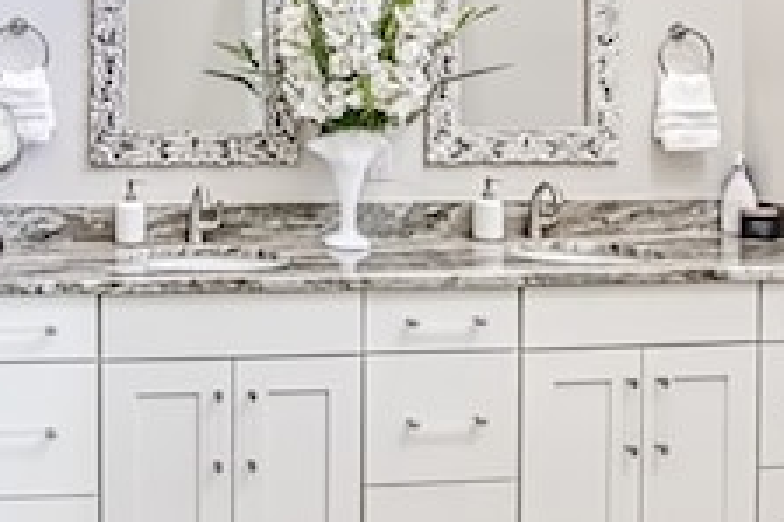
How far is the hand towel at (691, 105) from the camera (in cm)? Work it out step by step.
Opposite edges: (687, 71), (687, 153)
Physical span ~ 24.5 cm
Span in the image = 153 - 71 = 82 px
Focal length ~ 1180 px
Distance = focal length * physical span / span in the image = 1180 * 24.5 / 82 = 352.6 cm
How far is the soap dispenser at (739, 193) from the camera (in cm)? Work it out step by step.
Opposite edges: (736, 157), (738, 238)
Physical span ~ 23.7 cm
Span in the image = sqrt((738 - 736)**2 + (238 - 157)**2) = 81 px
Distance = focal length * physical span / span in the image = 1180 * 23.7 / 81 = 345.3 cm
